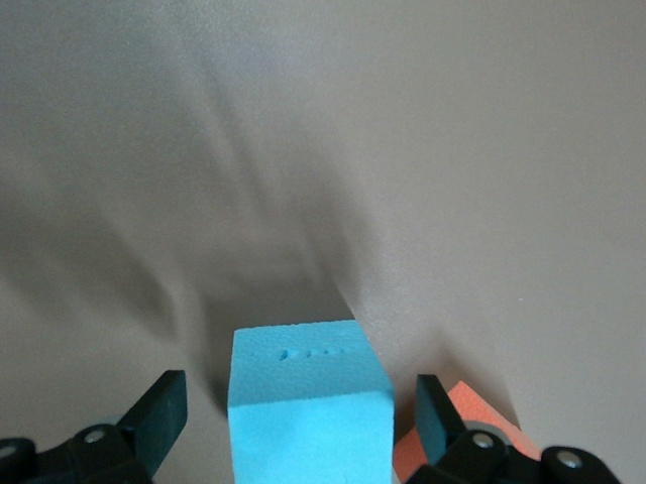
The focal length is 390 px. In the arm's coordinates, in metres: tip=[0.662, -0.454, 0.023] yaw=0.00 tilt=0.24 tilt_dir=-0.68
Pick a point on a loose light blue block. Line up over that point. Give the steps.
Loose light blue block: pixel (308, 399)
Where the gripper would land: (301, 394)
Offset right in the picture ≈ -0.001 m
Offset up in the picture ≈ 0.017 m
Picture right, in the arm's axes = (cos(yaw), sin(yaw)) = (cos(0.00), sin(0.00)) = (1.000, 0.000)
Picture up, in the arm's axes = (-sin(yaw), cos(yaw)) = (0.000, 1.000)
Move = offset right × picture right + offset up × picture up = -0.001 × (1.000, 0.000) + 0.017 × (0.000, 1.000) = (-0.001, 0.017) m
Target = tip + move = (0.662, -0.454) + (-0.001, 0.017) = (0.661, -0.437) m
Length of the move = √((-0.001)² + 0.017²) = 0.017 m
Lined up before moving (within 0.02 m)? 0.017 < 0.02, so yes
